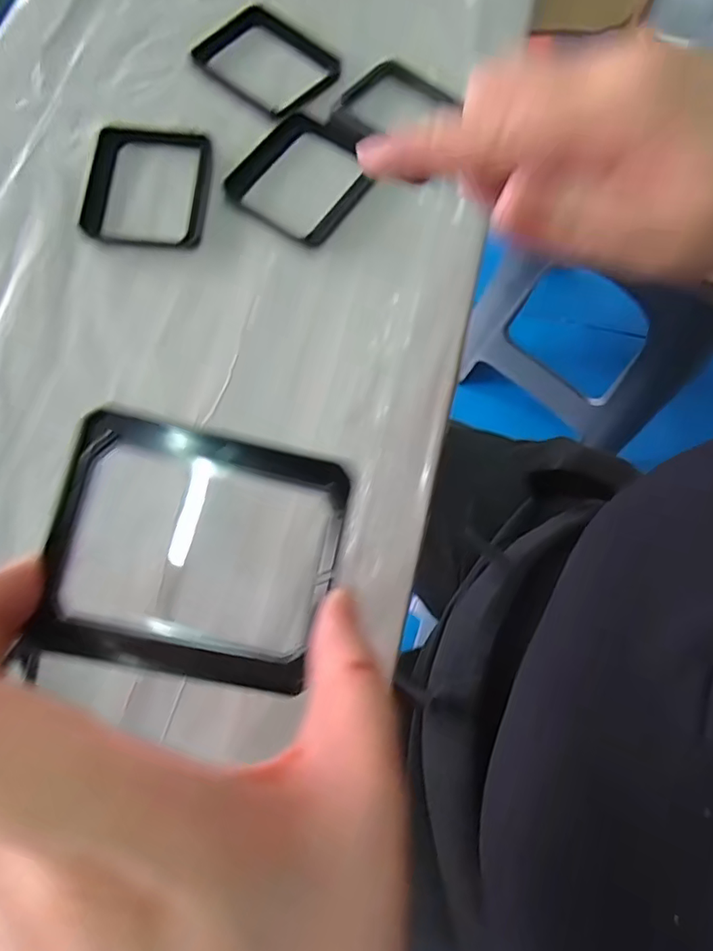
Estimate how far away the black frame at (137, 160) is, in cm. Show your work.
Edge pixels: (85, 187), (209, 187)
True span: about 7.3 cm
Span in the image = 209 - 85 = 124 px
Focal length: about 530 px
Distance = focal length * true span / span in the image = 530 * 7.3 / 124 = 31.2 cm
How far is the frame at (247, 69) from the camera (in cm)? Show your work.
Edge pixels: (219, 27), (318, 96)
True span: about 7.8 cm
Span in the image = sqrt((318 - 219)^2 + (96 - 27)^2) = 121 px
Distance = focal length * true span / span in the image = 530 * 7.8 / 121 = 34.2 cm
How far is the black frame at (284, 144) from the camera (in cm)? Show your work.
Edge pixels: (345, 129), (264, 223)
True span: about 7.5 cm
Span in the image = sqrt((345 - 264)^2 + (223 - 129)^2) = 124 px
Distance = focal length * true span / span in the image = 530 * 7.5 / 124 = 32.1 cm
